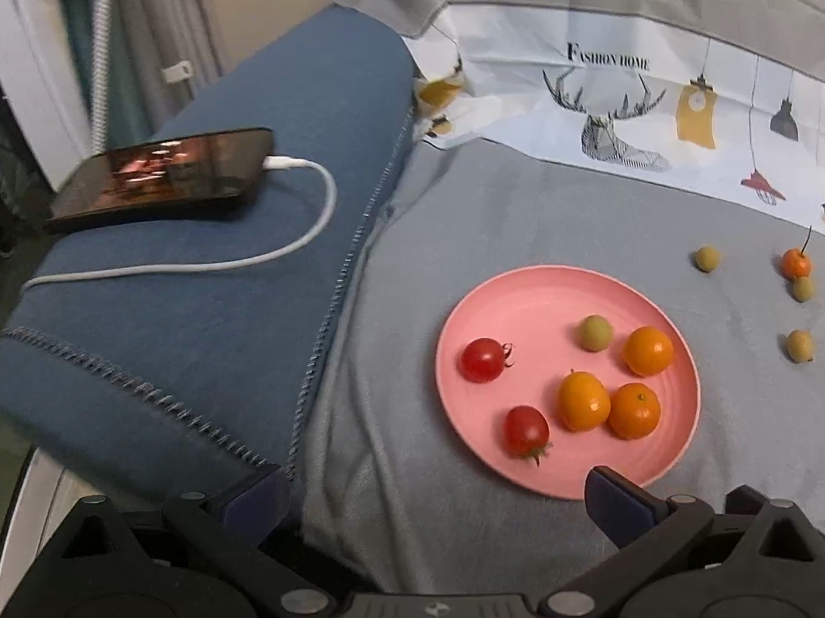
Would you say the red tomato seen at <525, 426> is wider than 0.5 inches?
yes

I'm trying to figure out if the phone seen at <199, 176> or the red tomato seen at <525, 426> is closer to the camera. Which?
the phone

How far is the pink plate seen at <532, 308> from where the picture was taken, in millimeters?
360 millimeters

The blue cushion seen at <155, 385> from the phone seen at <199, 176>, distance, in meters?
0.125 meters

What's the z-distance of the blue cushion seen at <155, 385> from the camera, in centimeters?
17.5 centimeters

